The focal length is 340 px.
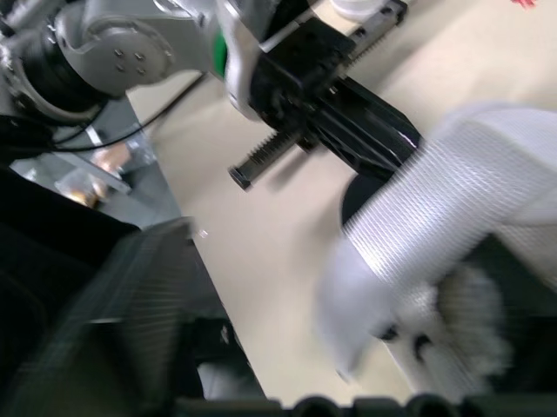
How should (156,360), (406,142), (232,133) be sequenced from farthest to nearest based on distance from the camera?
(232,133)
(406,142)
(156,360)

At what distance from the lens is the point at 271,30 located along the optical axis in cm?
15.4

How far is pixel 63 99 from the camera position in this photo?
0.24 metres

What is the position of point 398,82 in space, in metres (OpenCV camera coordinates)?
(0.079, -0.084, 0.224)

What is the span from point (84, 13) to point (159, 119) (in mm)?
137

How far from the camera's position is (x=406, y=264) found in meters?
0.08

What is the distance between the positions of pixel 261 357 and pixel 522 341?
0.469 ft

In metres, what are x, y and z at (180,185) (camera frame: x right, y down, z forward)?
(-0.080, -0.019, 0.278)

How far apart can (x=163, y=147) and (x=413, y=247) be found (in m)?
0.28

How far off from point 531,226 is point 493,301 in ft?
0.06

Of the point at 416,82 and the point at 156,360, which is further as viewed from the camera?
the point at 416,82

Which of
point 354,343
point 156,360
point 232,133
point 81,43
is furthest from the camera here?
point 232,133

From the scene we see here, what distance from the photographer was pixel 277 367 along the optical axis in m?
0.18

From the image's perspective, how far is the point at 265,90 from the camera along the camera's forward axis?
0.18m

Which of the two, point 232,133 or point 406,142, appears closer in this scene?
point 406,142

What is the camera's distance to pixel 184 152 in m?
0.29

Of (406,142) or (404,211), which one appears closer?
(404,211)

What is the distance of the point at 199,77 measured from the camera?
12.90 inches

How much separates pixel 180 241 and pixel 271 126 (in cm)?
11.8

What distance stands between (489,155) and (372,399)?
58mm

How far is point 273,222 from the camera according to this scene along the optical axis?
0.22 metres

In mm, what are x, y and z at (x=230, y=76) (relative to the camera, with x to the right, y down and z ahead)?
(-25, -69, 176)

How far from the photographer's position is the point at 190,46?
0.20 m
